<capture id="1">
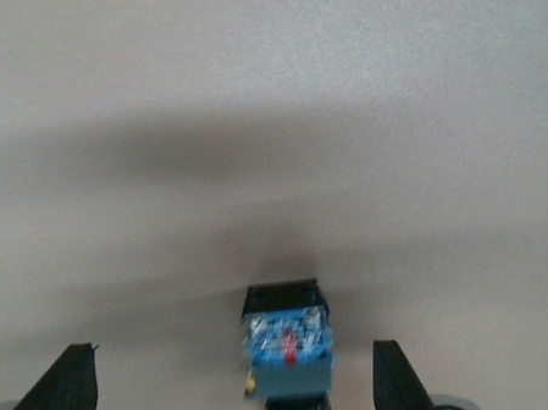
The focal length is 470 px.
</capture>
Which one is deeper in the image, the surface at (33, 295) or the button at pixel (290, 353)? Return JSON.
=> {"value": "surface at (33, 295)"}
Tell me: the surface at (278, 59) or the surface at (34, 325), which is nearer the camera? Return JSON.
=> {"value": "surface at (278, 59)"}
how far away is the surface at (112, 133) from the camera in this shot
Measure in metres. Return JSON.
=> {"value_m": 0.202}
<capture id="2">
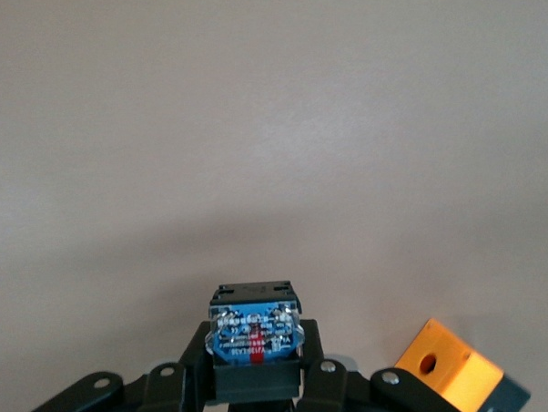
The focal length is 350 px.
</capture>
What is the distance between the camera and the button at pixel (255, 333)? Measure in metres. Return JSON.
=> {"value_m": 0.131}
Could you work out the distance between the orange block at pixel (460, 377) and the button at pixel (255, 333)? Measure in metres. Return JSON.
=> {"value_m": 0.238}
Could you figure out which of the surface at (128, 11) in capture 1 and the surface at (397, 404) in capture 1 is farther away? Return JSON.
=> {"value": "surface at (128, 11) in capture 1"}
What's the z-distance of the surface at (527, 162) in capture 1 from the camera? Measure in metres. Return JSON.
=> {"value_m": 0.202}
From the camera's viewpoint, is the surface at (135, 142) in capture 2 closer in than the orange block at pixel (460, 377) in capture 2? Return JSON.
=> {"value": false}
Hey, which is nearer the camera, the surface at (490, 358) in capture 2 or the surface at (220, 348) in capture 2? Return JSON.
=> {"value": "surface at (220, 348) in capture 2"}
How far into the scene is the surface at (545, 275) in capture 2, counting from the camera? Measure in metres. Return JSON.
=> {"value_m": 0.354}
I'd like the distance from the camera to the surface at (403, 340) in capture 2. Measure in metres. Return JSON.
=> {"value_m": 0.354}
